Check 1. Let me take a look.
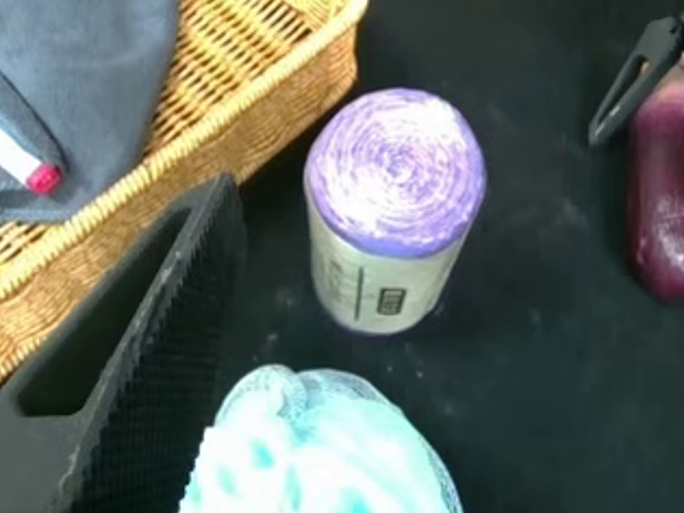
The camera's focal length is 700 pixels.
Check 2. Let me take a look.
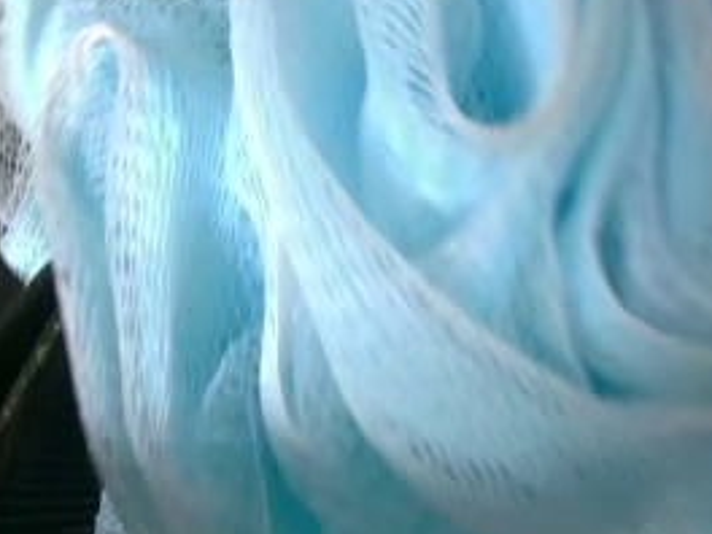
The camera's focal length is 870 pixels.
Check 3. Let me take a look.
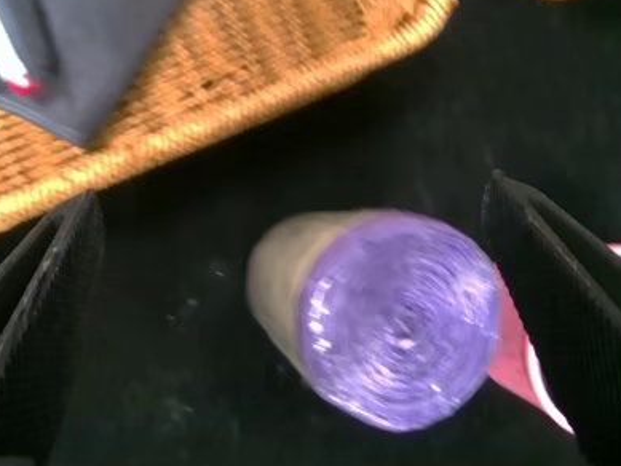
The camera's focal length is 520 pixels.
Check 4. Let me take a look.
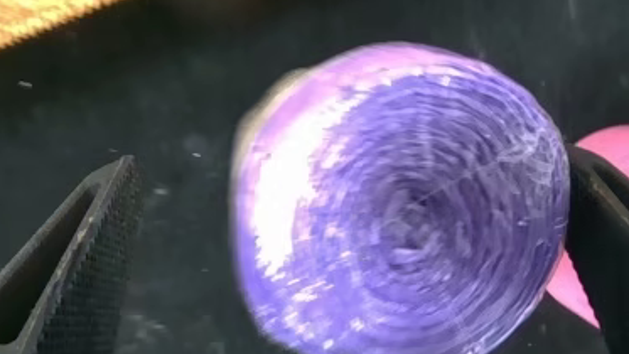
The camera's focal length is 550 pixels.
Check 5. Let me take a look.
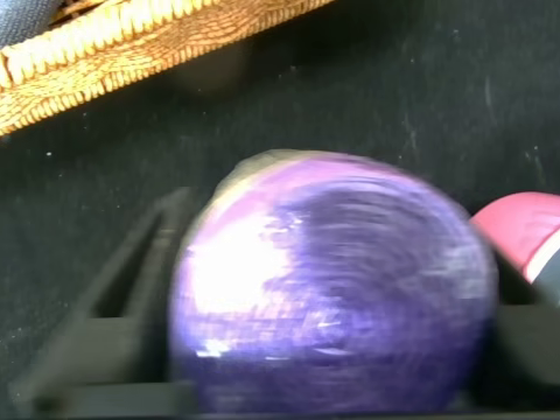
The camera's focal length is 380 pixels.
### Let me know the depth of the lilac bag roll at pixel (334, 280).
6.7 cm.

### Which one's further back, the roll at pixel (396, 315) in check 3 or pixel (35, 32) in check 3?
Pixel (35, 32) in check 3.

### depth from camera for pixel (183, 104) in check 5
16.3 cm.

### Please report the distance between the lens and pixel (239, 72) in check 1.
37.0 cm.

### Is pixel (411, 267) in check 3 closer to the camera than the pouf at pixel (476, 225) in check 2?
No.

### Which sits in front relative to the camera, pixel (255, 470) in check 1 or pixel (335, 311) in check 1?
Pixel (255, 470) in check 1.

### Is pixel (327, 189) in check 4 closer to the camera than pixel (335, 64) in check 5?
Yes.

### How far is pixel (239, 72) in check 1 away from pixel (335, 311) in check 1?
13.9 cm.

